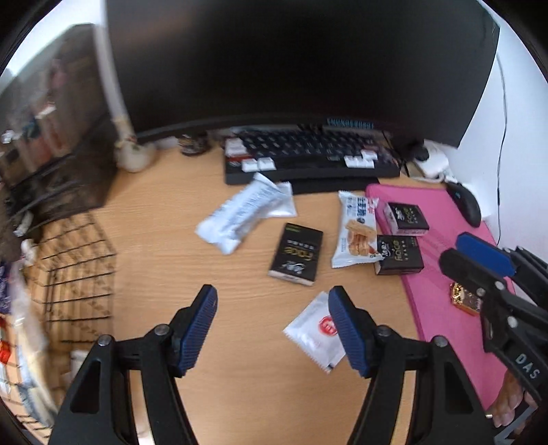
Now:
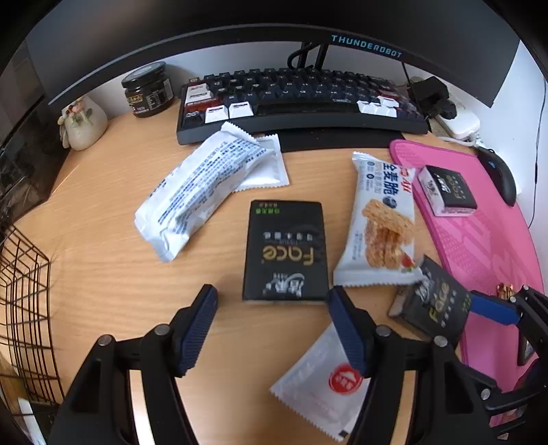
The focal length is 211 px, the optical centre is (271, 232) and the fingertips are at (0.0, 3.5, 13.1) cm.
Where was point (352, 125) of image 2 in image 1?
[340, 176]
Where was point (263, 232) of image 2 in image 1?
[287, 240]
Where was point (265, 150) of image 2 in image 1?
[284, 195]
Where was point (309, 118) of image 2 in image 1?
[312, 172]
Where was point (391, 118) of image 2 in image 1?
[369, 169]
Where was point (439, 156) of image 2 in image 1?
[406, 194]
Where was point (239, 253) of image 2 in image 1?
[269, 252]
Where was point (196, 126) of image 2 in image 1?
[236, 172]
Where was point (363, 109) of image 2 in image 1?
[349, 164]
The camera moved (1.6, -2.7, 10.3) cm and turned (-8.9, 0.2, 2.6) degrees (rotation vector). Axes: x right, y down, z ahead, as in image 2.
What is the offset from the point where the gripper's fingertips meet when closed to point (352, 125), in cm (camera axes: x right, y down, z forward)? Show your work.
Same point in image 1: (340, 176)
Lens distortion: too large to triangulate
Depth: about 19.2 cm
Right of the camera: about 8.7 cm
Down from the camera: about -11.5 cm
From the fingertips = (right, down, depth) - fingertips = (8.7, -11.5, 19.2) - (0.0, 3.5, 13.1) = (8.7, -15.0, 6.1) cm
Between the fingers? no
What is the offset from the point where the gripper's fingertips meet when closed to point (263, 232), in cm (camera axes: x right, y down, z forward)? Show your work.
Same point in image 1: (287, 240)
Lens distortion: small
With the camera's turn undone = (287, 240) rotated by (8.9, -0.2, -2.6) degrees = (286, 206)
Disparity in y = 206 - 232 = -26 px
Pixels from centre = 206 - 232 = -26 px
Depth = (focal length * move down - pixels from centre * move ahead) / disparity = (211 * (-2.7) - (-26) * 10.3) / (-26) = (-569.7 - (-267.8)) / (-26) = -301.9 / (-26) = 11.6 cm
Right of the camera = (x - centre x) * depth / focal length = (263 - 271) * 11.6 / 211 = -0.4 cm
Down from the camera = (y - centre y) * depth / focal length = (232 - 232) * 11.6 / 211 = 0.0 cm
From the fingertips = (right, down, depth) - fingertips = (-0.4, 0.0, 11.6) - (0.0, 3.5, 13.1) = (-0.4, -3.5, -1.5) cm
Between the fingers? no
